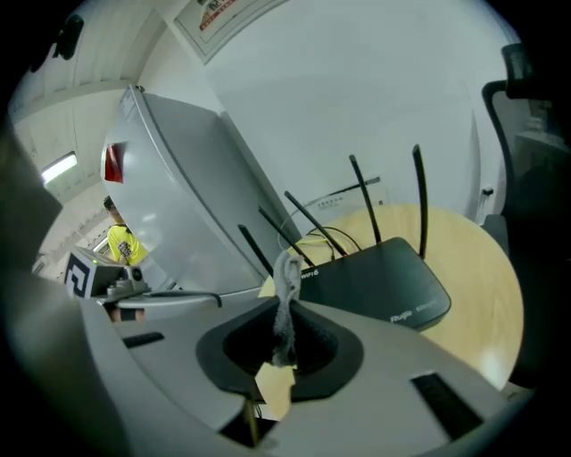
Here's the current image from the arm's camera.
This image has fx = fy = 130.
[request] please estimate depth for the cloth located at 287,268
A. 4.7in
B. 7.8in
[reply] A
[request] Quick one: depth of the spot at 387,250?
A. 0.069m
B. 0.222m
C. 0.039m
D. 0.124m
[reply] B
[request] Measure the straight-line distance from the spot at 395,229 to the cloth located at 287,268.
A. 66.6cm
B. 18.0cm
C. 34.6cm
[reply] C
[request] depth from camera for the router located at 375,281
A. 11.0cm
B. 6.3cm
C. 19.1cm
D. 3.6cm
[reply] C
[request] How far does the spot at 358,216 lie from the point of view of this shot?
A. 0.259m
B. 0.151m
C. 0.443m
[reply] C
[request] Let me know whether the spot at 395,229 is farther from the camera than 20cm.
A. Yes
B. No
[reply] A
